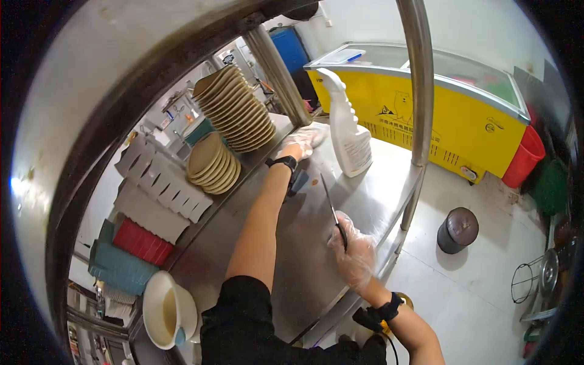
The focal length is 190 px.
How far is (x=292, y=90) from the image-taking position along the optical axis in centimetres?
55.0

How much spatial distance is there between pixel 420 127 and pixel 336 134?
0.186 m

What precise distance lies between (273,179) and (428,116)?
1.131 feet

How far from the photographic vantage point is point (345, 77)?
4.793 ft

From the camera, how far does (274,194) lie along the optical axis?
1.167 ft

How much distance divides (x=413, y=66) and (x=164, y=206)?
2.478 ft

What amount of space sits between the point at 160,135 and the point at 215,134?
6.051 ft

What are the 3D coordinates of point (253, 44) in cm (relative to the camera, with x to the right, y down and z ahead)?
(-13.4, -44.2, 43.7)

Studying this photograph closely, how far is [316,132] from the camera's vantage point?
58.7 centimetres

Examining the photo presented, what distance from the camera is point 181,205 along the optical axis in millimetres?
545

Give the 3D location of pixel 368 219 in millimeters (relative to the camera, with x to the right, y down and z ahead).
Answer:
(157, 67, 386)

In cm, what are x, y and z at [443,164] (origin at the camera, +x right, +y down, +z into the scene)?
(125.4, -20.8, 122.8)

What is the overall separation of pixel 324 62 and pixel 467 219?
1.658 m

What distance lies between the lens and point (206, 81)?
0.538 m

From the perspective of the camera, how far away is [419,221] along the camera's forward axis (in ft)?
3.936

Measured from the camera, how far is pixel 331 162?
54.9 cm

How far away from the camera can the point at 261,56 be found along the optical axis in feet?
1.544
